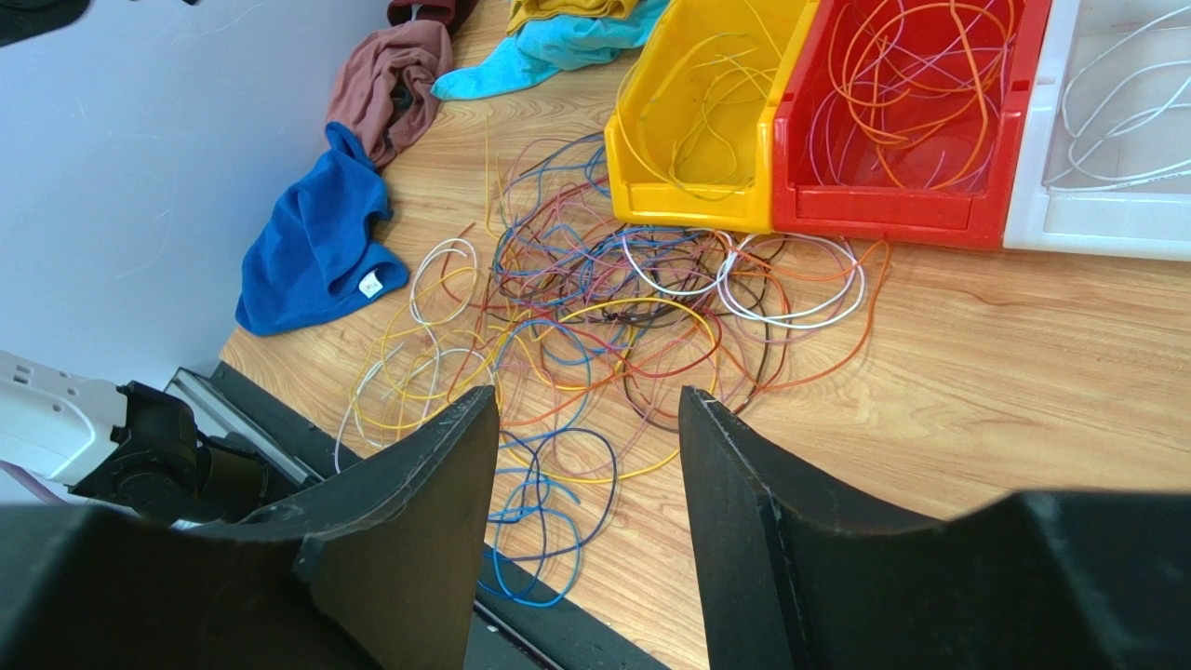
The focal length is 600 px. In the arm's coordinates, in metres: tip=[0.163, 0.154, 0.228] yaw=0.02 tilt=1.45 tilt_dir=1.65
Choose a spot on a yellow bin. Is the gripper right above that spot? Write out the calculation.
Yellow bin: pixel (689, 131)
Where the gripper would land: (789, 559)
Error right in the picture: about -0.016 m
Error up in the picture: about 0.321 m
Picture right, in the arm's axes = (cos(yaw), sin(yaw)) = (cos(0.02), sin(0.02)) = (1.000, 0.020)
Picture up, in the arm's axes = (-sin(yaw), cos(yaw)) = (-0.020, 1.000)
Move = error right * picture right + error up * picture up = -0.016 * (1.000, 0.020) + 0.321 * (-0.020, 1.000) = (-0.022, 0.321) m
Target = tip + move = (0.163, 0.154) + (-0.022, 0.321) = (0.141, 0.475) m
Distance to move = sqrt((-0.022)^2 + 0.321^2) = 0.322 m
Lined up (within 0.02 m)? 0.322 >= 0.02, so no
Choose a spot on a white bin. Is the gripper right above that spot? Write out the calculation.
White bin: pixel (1077, 215)
Where the gripper would land: (789, 559)
Error right in the picture: about 0.168 m
Error up in the picture: about 0.128 m
Picture right, in the arm's axes = (cos(yaw), sin(yaw)) = (cos(0.02), sin(0.02)) = (1.000, 0.020)
Picture up, in the arm's axes = (-sin(yaw), cos(yaw)) = (-0.020, 1.000)
Move = error right * picture right + error up * picture up = 0.168 * (1.000, 0.020) + 0.128 * (-0.020, 1.000) = (0.165, 0.131) m
Target = tip + move = (0.163, 0.154) + (0.165, 0.131) = (0.328, 0.285) m
Distance to move = sqrt(0.165^2 + 0.131^2) = 0.211 m
Lined up (within 0.02 m)? 0.211 >= 0.02, so no
